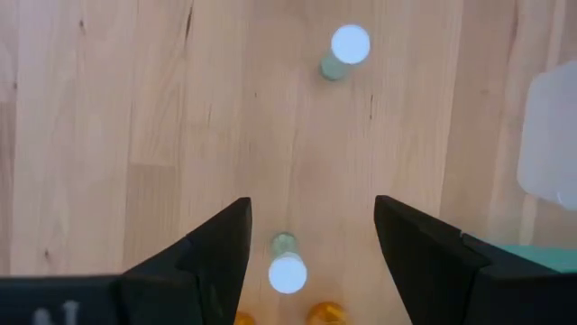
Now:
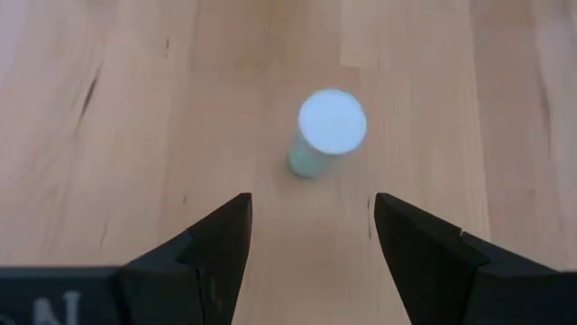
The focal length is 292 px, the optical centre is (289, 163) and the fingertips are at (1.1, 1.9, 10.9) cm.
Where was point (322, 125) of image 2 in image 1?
[343, 47]
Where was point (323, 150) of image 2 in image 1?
[343, 61]
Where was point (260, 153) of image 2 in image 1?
[301, 64]
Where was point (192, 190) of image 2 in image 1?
[259, 91]
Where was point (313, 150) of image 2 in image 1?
[337, 60]
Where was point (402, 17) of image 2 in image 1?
out of view
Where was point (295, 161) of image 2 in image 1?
[325, 68]
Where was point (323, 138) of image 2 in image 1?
[343, 54]
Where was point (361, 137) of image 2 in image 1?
[366, 54]
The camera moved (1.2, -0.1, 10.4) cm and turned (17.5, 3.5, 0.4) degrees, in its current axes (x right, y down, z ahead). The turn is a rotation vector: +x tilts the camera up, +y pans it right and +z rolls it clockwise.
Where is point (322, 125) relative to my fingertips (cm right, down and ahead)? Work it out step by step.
Match in image 1: (343, 47)
Lens distortion: small
Without the rotation = (343, 47) rotated by (-17.5, -3.5, -0.4) degrees = (321, 142)
Parallax in y = 142 − 125 = 17 px
Pixels from centre = 142 − 163 = -21 px
Depth = (focal length × move down − pixels from centre × move ahead) / parallax = (292 × (-0.1) − (-21) × 10.4) / 17 = (-29.2 − (-218.4)) / 17 = 189.2 / 17 = 11.1 cm
Right of the camera = (x − centre x) × depth / focal length = (322 − 289) × 11.1 / 292 = 1.3 cm
Down from the camera = (y − centre y) × depth / focal length = (125 − 163) × 11.1 / 292 = -1.4 cm
Offset = (right, down, depth) − fingertips = (1.3, -1.4, 11.1) − (1.1, 1.9, 10.9) = (0.2, -3.3, 0.2) cm
Is that point where the fingertips would close? no
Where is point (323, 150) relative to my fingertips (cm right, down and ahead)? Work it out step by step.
Match in image 1: (343, 61)
Lens distortion: small
Without the rotation = (343, 61) rotated by (-17.5, -3.5, -0.4) degrees = (322, 154)
Parallax in y = 154 − 150 = 4 px, too small to triangulate
Depth by eye ≈ 11.2 cm
Right of the camera = (x − centre x) × depth / focal length = (323 − 289) × 11.2 / 292 = 1.3 cm
Down from the camera = (y − centre y) × depth / focal length = (150 − 163) × 11.2 / 292 = -0.5 cm
Offset = (right, down, depth) − fingertips = (1.3, -0.5, 11.2) − (1.1, 1.9, 10.9) = (0.2, -2.4, 0.3) cm
Is that point where the fingertips would close? no
